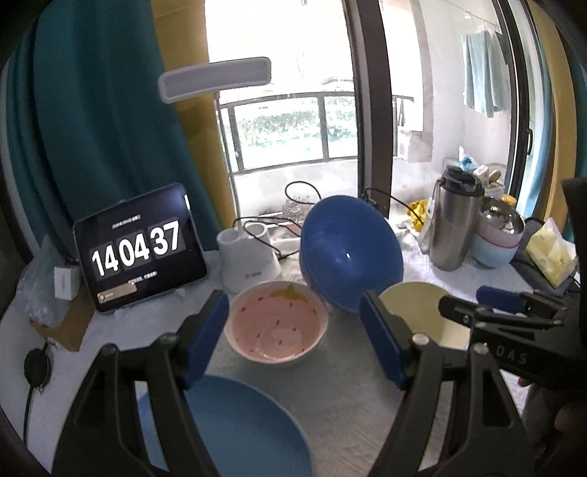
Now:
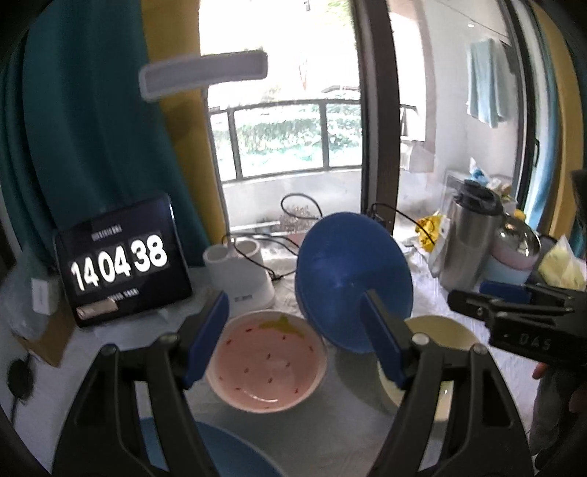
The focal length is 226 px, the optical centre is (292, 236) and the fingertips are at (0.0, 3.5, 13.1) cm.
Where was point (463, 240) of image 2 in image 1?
[449, 219]
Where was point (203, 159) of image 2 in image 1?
[215, 152]
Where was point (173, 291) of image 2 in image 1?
[189, 271]
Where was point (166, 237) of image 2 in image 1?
[182, 224]
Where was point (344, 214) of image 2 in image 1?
[339, 197]
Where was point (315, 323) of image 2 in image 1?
[318, 288]
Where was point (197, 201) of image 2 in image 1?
[210, 190]
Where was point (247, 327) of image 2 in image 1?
[259, 295]
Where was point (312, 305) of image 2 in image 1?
[314, 274]
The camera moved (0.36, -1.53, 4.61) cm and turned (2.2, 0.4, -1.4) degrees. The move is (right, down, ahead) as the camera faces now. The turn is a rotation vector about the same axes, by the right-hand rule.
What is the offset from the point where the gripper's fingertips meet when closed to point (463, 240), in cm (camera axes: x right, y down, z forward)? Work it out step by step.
In image 1: (449, 219)
Lens distortion: too large to triangulate
Depth by eye ≈ 24.8 cm
Right of the camera ≈ 24.1 cm
Down from the camera ≈ 0.5 cm
Offset = (right, down, depth) - fingertips = (24.1, 0.5, 24.8) - (0.0, 3.5, 13.1) = (24.1, -3.0, 11.7) cm
Between the fingers? no
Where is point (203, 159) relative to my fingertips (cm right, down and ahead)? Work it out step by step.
In image 1: (215, 152)
Lens distortion: too large to triangulate
Depth by eye ≈ 30.1 cm
Right of the camera ≈ -13.1 cm
Down from the camera ≈ -11.5 cm
Offset = (right, down, depth) - fingertips = (-13.1, -11.5, 30.1) - (0.0, 3.5, 13.1) = (-13.1, -15.0, 17.0) cm
Between the fingers? no
